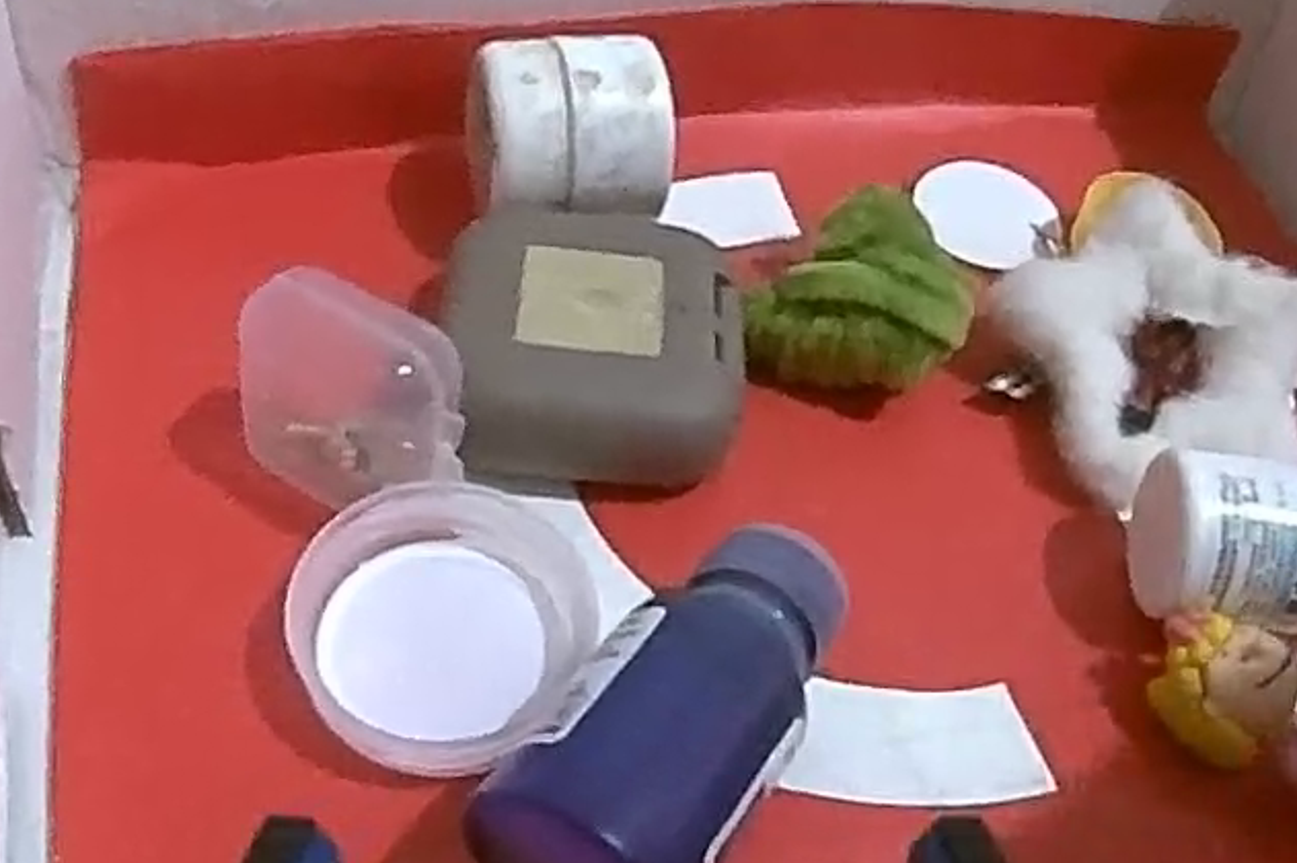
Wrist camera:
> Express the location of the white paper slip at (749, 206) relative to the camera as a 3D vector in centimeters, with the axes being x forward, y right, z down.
(23.8, 2.5, -6.1)
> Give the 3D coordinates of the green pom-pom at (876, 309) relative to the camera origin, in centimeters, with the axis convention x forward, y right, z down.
(19.7, 4.1, -3.4)
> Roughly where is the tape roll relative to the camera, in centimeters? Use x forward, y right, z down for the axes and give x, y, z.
(19.9, -0.9, -6.7)
